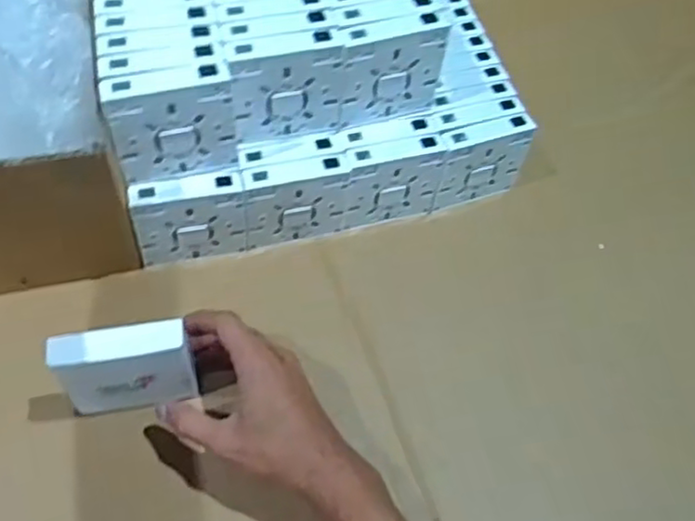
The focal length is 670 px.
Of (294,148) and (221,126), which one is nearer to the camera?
(221,126)

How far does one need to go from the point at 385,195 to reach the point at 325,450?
9.81 inches

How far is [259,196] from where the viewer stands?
0.526 m

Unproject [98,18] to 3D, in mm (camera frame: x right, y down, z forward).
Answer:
(-180, -175, 478)

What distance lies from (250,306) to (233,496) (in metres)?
0.153

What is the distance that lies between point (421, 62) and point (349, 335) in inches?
8.98

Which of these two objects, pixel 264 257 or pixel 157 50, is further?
pixel 264 257

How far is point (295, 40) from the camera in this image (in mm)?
483

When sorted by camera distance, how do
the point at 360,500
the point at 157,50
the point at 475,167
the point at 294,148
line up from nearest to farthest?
the point at 360,500 < the point at 157,50 < the point at 294,148 < the point at 475,167

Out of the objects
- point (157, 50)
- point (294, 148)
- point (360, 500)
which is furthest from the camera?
point (294, 148)

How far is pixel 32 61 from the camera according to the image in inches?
18.14

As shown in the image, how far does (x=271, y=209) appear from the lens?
1.792ft

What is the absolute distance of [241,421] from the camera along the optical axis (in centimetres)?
42.6

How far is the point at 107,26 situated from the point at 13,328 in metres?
0.246

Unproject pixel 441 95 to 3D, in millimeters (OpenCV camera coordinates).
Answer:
(83, -147, 591)

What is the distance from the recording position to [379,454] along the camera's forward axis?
50.2cm

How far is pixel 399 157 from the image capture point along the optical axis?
555mm

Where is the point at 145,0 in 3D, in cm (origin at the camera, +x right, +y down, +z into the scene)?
(-15.0, -19.3, 49.1)

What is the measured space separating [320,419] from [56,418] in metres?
0.204

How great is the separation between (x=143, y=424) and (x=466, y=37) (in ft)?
1.473

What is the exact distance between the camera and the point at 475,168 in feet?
1.980

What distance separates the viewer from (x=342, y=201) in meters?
0.568

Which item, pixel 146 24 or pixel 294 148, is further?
pixel 294 148
